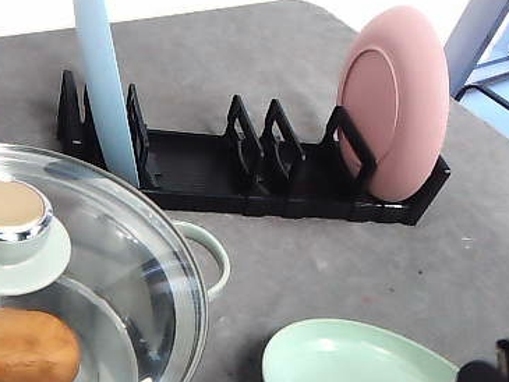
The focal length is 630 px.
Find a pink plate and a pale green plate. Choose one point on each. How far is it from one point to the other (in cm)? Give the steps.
Pink plate: pixel (393, 80), depth ≈ 61.5 cm
Pale green plate: pixel (332, 371), depth ≈ 55.0 cm
Gap across the image ≈ 28.1 cm
Depth gap = 61.5 − 55.0 = 6.5 cm
Distance = √(gap across the image² + depth gap²) = √(28.1² + 6.5²) = 28.8 cm
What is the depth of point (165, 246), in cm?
42.4
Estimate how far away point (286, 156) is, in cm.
73.7
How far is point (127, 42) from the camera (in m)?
0.891
